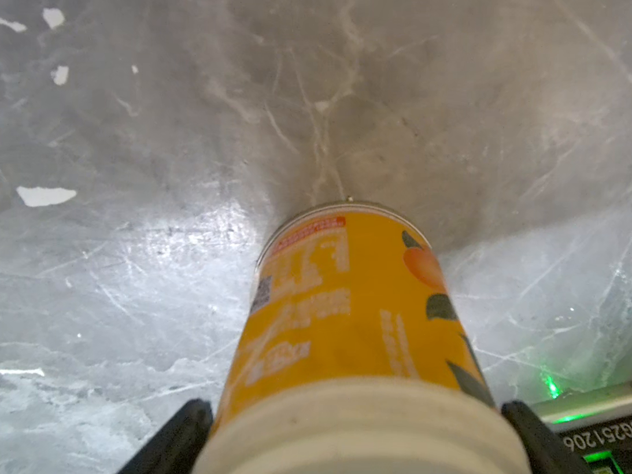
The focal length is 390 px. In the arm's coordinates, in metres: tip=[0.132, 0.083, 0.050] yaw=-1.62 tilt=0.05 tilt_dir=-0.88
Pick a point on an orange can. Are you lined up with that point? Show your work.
Orange can: at (350, 314)
Where the gripper would land: (344, 287)
Offset right in the image ≈ 0.000 m
Offset up in the image ≈ 0.032 m, after correcting for the viewing angle (in raw pixels, the point is below the landing spot)
Image right, in the arm's axes = (cos(yaw), sin(yaw)) = (cos(-1.62), sin(-1.62)) = (-0.049, -0.999)
Image up, in the arm's axes = (-sin(yaw), cos(yaw)) = (0.999, -0.049)
Move = offset right · image right + offset up · image up = 0.000 · (-0.049, -0.999) + 0.032 · (0.999, -0.049) = (0.032, -0.002) m
Goal = tip + move = (0.132, 0.083) + (0.032, -0.002) = (0.164, 0.081) m
Length of the move = √(0.032² + (-0.002)²) = 0.032 m
Lined up (within 0.02 m)? 0.032 ≥ 0.02, so no
